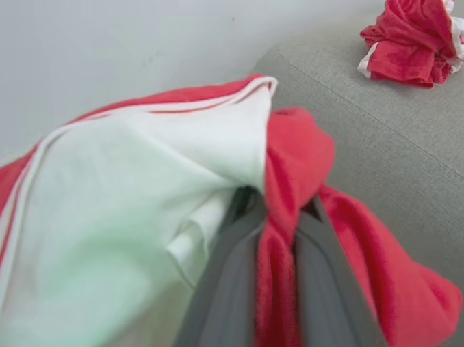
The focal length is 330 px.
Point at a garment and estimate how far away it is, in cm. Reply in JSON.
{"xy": [420, 50], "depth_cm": 42.6}
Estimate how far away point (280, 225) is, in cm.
7.9
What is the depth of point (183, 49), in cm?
68.5
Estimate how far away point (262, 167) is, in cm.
8.5
